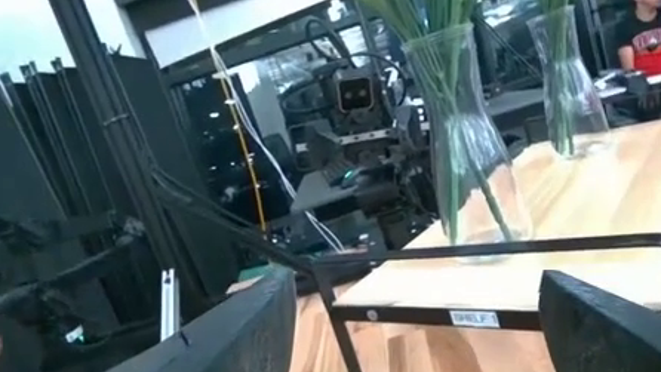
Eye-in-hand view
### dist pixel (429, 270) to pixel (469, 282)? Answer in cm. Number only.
4

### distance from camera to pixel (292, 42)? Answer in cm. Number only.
350

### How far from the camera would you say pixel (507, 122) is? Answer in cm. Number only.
117

